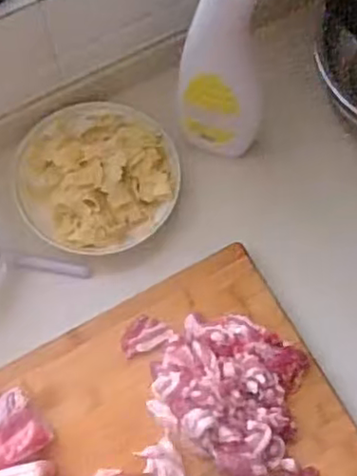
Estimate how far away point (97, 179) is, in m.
0.66
